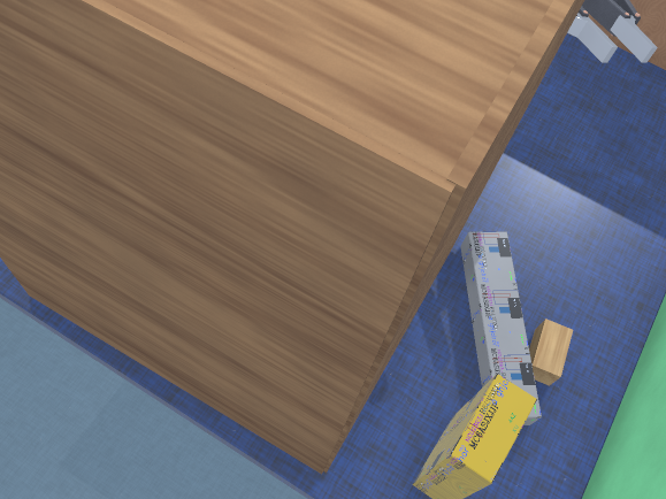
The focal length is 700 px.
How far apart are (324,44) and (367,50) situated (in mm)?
15

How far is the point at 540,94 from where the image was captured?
0.945 m

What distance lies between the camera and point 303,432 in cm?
59.2

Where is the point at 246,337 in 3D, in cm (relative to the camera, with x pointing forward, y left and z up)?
(45.7, 5.7, -5.8)

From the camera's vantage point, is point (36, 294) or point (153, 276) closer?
point (153, 276)

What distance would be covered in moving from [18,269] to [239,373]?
0.895ft

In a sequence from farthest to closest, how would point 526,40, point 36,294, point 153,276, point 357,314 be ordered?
point 36,294 → point 153,276 → point 357,314 → point 526,40

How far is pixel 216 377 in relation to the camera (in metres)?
0.595

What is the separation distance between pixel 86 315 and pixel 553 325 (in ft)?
1.590

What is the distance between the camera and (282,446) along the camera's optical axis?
68.6 cm

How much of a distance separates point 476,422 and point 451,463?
4.0 centimetres

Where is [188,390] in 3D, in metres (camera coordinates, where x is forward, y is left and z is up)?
(0.709, 0.148, -0.144)

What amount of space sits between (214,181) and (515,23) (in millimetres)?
136

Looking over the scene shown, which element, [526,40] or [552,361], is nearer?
[526,40]

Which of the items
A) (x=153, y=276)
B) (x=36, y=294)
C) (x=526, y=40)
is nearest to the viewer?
(x=526, y=40)

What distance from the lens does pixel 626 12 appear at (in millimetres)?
692

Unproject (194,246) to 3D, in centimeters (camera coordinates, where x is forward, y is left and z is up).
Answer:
(37.4, 7.4, 0.2)

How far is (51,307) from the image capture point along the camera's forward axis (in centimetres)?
73.9

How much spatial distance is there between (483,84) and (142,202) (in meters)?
0.197

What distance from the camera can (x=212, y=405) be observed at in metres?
0.705

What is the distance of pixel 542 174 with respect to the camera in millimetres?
886

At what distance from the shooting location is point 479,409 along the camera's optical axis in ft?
1.891
